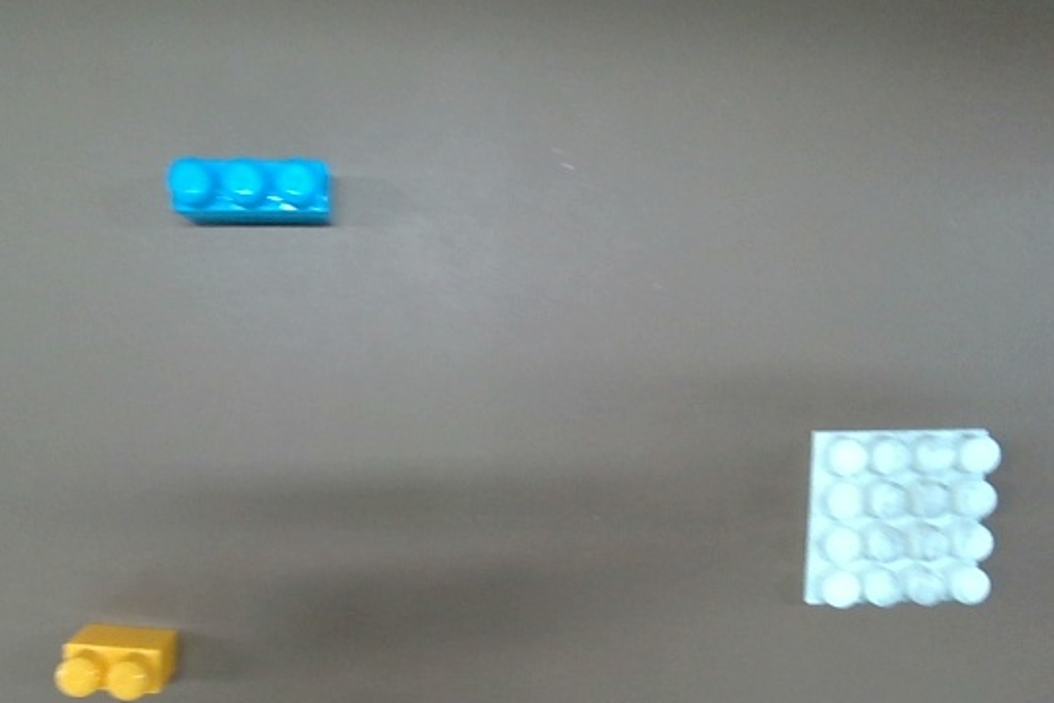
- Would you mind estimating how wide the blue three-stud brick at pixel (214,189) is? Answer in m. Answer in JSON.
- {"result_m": 0.041}
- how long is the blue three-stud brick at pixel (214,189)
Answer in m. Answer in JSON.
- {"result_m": 0.095}
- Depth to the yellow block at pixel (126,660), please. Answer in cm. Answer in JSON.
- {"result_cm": 50.1}
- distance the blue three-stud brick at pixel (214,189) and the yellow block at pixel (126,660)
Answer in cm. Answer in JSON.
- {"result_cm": 30.9}
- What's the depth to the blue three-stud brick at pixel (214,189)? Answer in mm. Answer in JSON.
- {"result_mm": 462}
